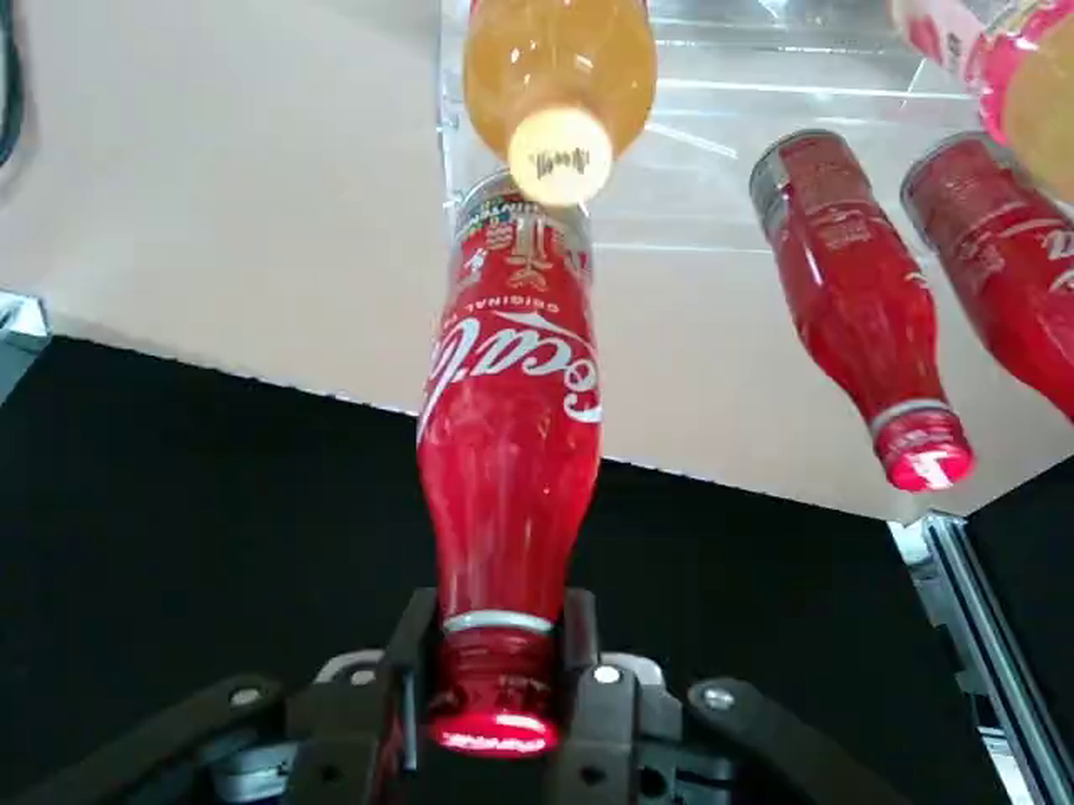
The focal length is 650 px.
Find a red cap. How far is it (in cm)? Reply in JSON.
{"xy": [923, 448], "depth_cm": 21.6}
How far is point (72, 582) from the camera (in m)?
0.546
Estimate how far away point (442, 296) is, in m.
0.604
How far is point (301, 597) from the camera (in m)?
0.598
